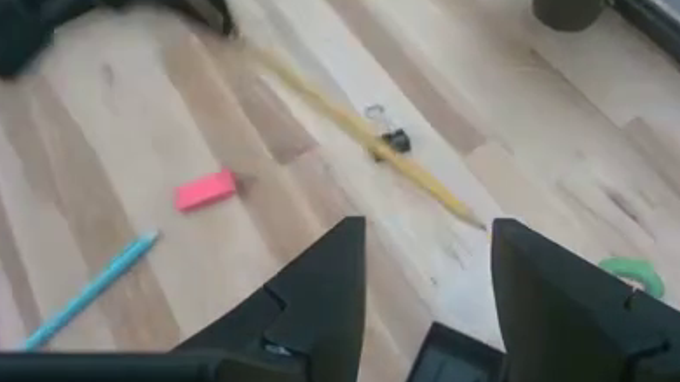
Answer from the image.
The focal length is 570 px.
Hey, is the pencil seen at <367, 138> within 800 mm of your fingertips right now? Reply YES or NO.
YES
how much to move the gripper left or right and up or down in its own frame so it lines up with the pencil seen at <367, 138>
20 mm to the left / 120 mm down
